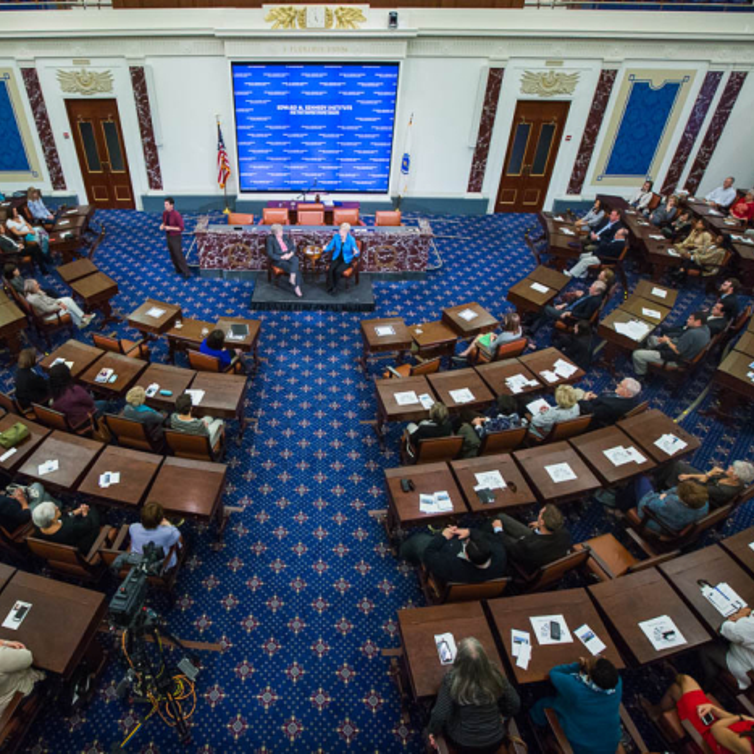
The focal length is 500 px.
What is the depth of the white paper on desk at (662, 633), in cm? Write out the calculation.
Opposite edges: (638, 622), (686, 643)
True size ≈ 40.0 cm
Size in pixels = √((686 - 638)² + (643 - 622)²) = 52 px
Distance from the camera = focal length × true size / size in pixels = 500 × 40.0 / 52 = 384.6 cm
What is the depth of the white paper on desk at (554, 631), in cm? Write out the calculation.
Opposite edges: (530, 617), (573, 641)
True size ≈ 37.4 cm
Size in pixels = √((573 - 530)² + (641 - 617)²) = 49 px
Distance from the camera = focal length × true size / size in pixels = 500 × 37.4 / 49 = 381.6 cm
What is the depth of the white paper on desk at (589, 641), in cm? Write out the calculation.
Opposite edges: (578, 627), (601, 653)
True size ≈ 26.8 cm
Size in pixels = √((601 - 578)² + (653 - 627)²) = 35 px
Distance from the camera = focal length × true size / size in pixels = 500 × 26.8 / 35 = 382.9 cm
